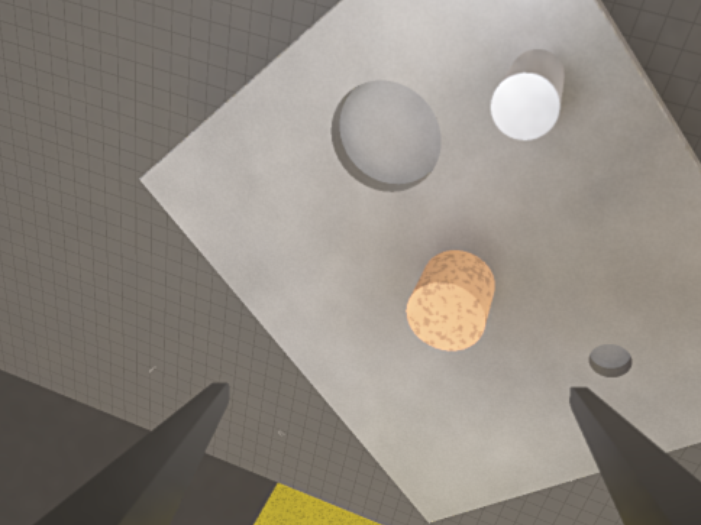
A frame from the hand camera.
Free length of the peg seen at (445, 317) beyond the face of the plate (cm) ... 2 centimetres
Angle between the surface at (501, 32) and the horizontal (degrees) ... 0 degrees
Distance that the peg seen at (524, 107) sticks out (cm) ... 3 centimetres
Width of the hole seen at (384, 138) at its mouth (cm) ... 3 centimetres
